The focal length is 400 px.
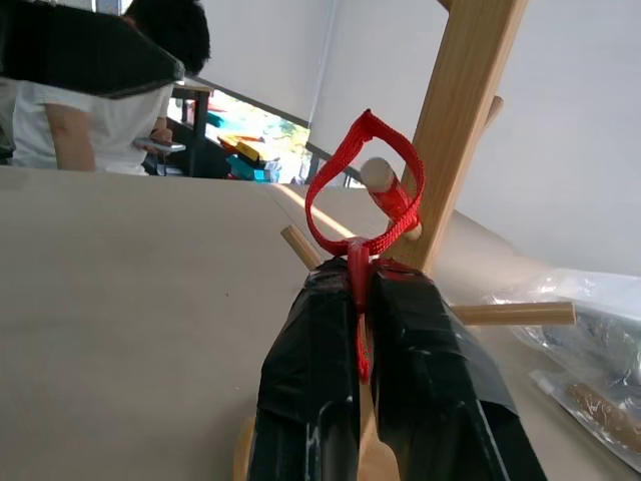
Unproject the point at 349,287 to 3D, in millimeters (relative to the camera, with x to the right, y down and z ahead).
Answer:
(7, 10, 81)

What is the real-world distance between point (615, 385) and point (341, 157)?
14.33 inches

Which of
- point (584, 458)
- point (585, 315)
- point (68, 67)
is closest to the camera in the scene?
point (68, 67)

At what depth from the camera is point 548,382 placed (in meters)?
0.35

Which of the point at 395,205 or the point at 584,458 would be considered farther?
the point at 584,458

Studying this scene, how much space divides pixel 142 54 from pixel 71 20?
2.2 cm

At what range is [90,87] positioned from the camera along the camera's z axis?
13.4 centimetres

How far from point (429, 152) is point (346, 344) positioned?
99 millimetres

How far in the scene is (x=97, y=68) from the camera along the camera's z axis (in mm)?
131

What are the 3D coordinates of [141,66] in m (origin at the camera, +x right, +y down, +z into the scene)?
(-0.058, -0.058, 0.132)

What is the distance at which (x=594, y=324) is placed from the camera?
361 millimetres

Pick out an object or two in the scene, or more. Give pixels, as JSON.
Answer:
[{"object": "white shirt", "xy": [29, 132]}]

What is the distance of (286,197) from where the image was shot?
626 millimetres

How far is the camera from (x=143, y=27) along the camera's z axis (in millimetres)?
127

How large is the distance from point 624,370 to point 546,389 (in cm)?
6.4

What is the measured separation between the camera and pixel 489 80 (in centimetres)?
12.6

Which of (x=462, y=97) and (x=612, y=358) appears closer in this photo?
(x=462, y=97)

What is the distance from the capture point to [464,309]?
152 millimetres
